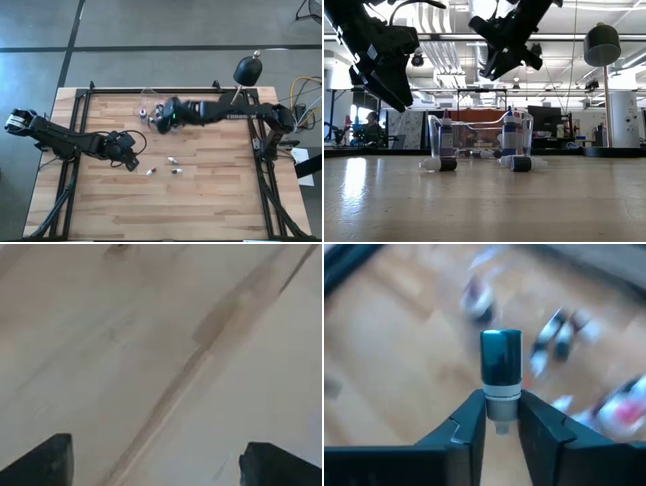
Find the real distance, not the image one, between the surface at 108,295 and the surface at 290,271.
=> About 11 cm.
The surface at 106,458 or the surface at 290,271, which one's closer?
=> The surface at 106,458.
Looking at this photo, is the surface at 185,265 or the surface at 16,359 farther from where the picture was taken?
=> The surface at 185,265.
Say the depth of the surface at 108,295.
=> About 24 cm.
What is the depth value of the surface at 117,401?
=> About 22 cm.
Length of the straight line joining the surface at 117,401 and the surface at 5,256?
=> About 11 cm.
